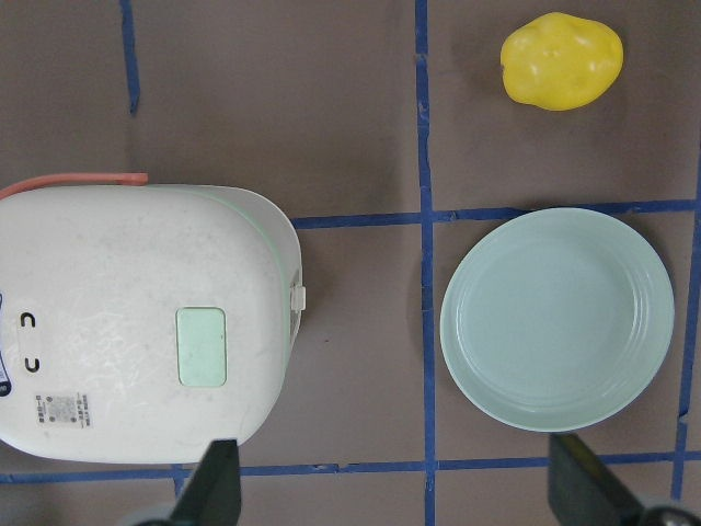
Estimate depth: the spot at pixel [159, 92]. A rough figure will do.
Roughly 43 cm from the viewpoint.
Tell me the distance between the camera and the spot at pixel [633, 484]. A rough figure will do.
49 cm or so.
How far is it from the spot at pixel [266, 86] over to the spot at pixel [633, 484]? A rough figure will do.
About 51 cm, straight-line.
